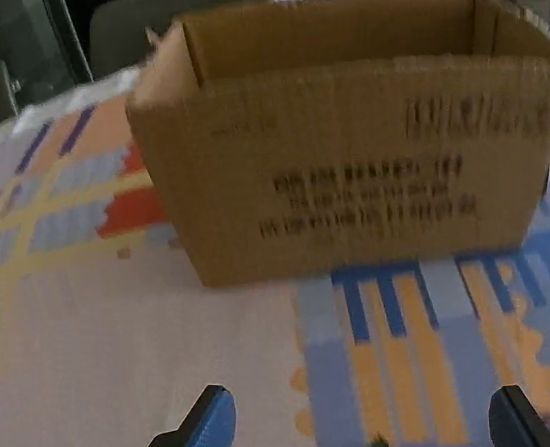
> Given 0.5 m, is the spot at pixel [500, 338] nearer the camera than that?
yes
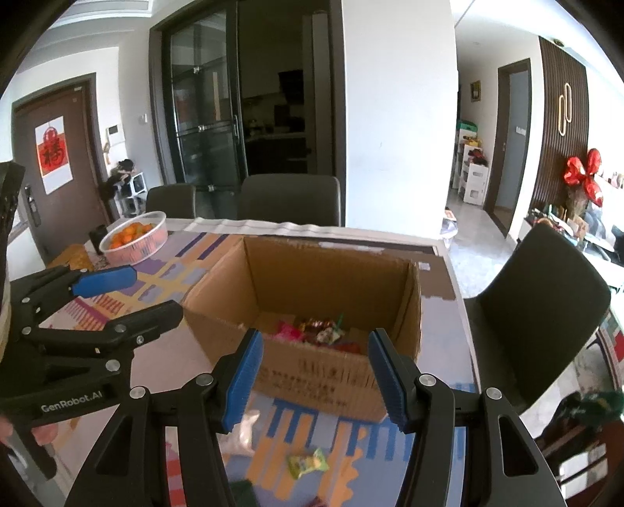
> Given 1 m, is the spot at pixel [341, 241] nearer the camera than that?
yes
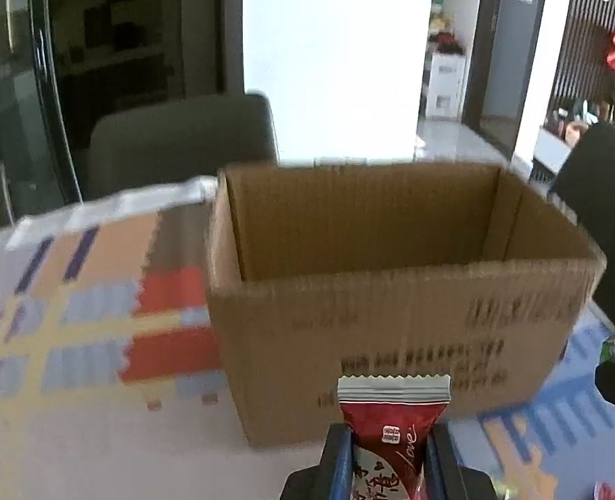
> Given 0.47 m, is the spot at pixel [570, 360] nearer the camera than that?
yes
